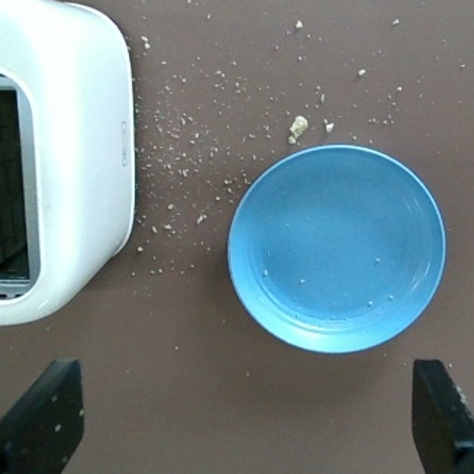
> The blue plate @ (337, 247) gets reached by a sideways scan starting at the image centre if the scan goes which way, right or left?
A: right
B: left
A
> If this photo were printed on thin paper and viewed from the front, which side would the blue plate @ (337, 247) be on, right or left?
A: left
B: right
B
